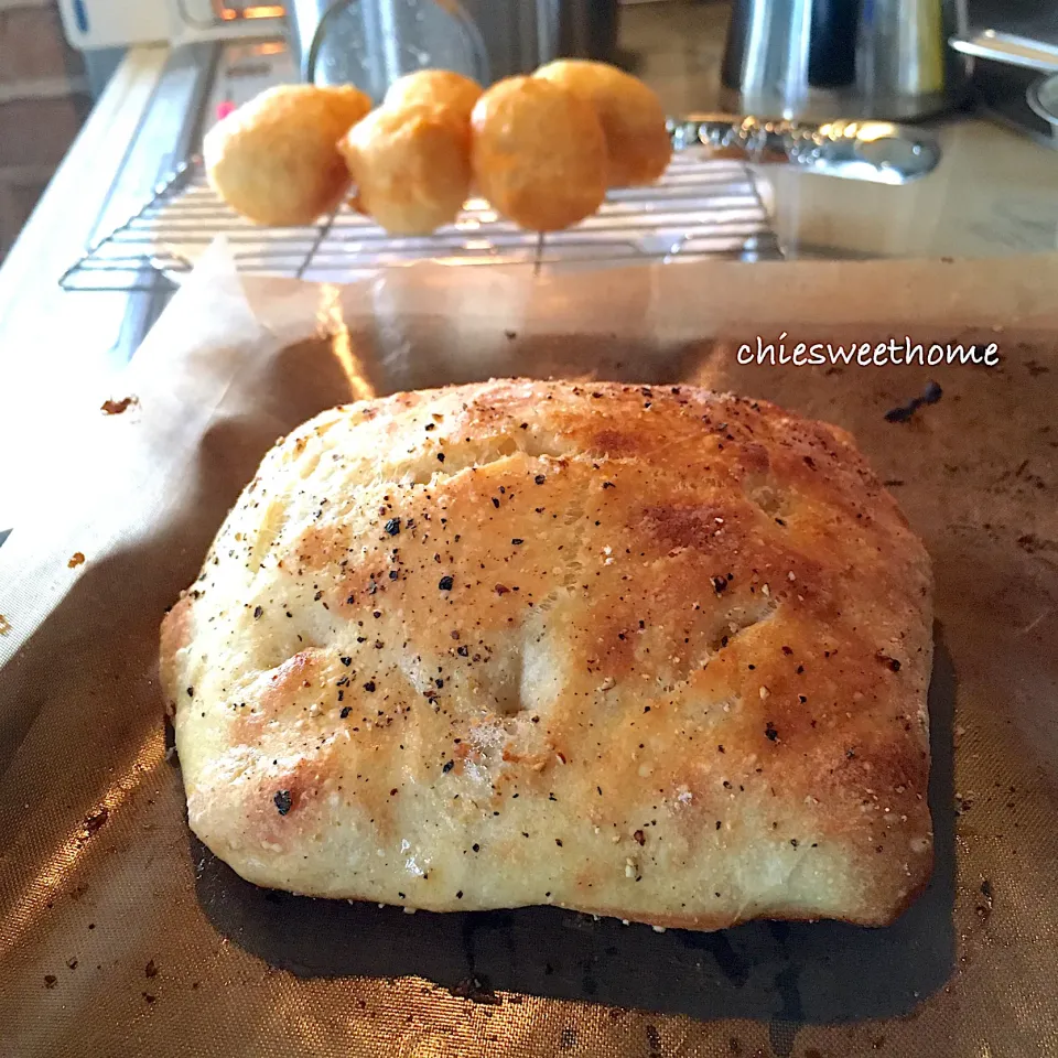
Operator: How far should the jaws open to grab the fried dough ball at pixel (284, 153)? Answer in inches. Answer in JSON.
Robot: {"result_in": 2.3}
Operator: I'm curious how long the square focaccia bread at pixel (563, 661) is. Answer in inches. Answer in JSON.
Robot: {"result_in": 7.3}
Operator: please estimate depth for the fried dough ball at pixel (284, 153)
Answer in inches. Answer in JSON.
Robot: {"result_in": 19.5}
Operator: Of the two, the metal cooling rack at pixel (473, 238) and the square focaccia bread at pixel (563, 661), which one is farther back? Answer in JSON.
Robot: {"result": "metal cooling rack"}
